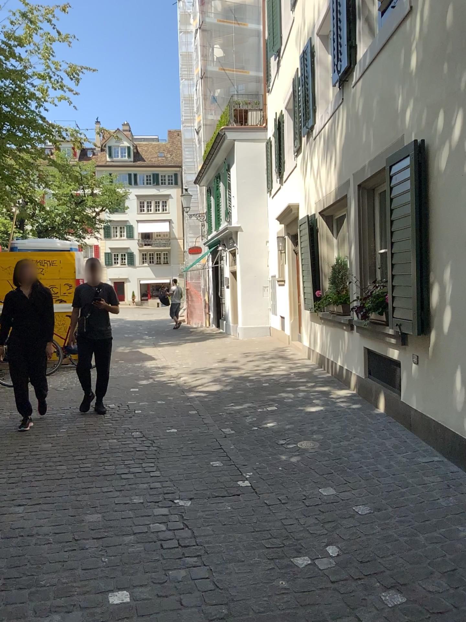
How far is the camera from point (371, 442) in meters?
4.29

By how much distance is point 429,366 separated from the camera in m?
4.19

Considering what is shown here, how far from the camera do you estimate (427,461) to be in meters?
3.76

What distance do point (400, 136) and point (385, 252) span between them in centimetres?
100

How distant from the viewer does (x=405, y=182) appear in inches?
166

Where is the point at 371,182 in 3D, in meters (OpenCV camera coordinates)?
(1.33, -1.22, 4.99)

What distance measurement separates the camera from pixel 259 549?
2.69 meters

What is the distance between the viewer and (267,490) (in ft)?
11.4

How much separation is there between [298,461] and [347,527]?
1108mm

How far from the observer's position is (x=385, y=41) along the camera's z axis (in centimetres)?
476

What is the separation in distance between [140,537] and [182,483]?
2.72 ft

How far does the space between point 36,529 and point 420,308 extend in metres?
3.17

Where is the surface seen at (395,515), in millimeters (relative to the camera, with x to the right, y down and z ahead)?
(935, 1190, 2992)

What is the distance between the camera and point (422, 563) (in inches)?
98.0

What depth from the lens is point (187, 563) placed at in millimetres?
2533

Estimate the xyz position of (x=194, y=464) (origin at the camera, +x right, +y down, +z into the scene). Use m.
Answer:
(-0.31, 1.21, 4.04)

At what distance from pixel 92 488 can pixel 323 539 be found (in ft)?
5.35
